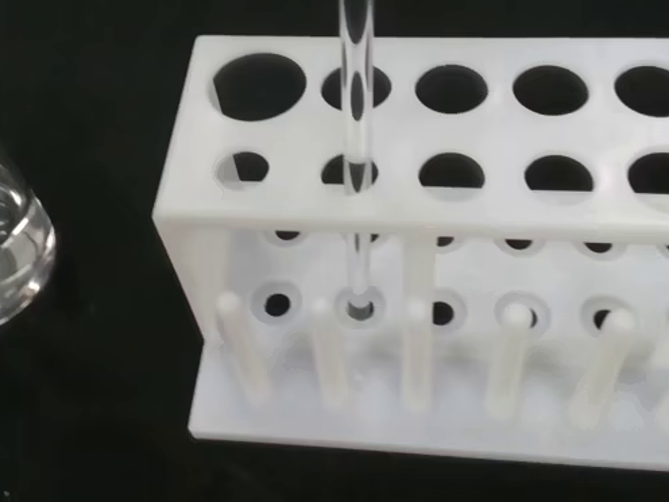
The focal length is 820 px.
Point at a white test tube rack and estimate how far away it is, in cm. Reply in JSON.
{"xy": [188, 192], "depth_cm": 23.0}
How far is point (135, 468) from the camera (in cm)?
27.4
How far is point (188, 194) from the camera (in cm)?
23.0
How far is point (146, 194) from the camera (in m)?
0.340
